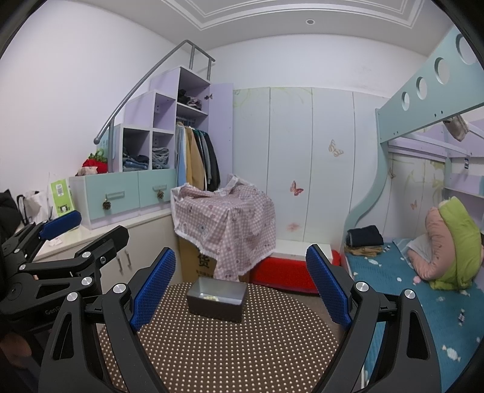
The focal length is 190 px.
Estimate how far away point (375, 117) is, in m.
1.23
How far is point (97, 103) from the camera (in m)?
0.93
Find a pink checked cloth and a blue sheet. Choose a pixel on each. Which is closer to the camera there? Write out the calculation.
Pink checked cloth: at (230, 223), depth ≈ 108.3 cm
Blue sheet: at (387, 272), depth ≈ 92.3 cm
Depths: 92.3 < 108.3
Answer: blue sheet
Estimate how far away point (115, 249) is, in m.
0.12
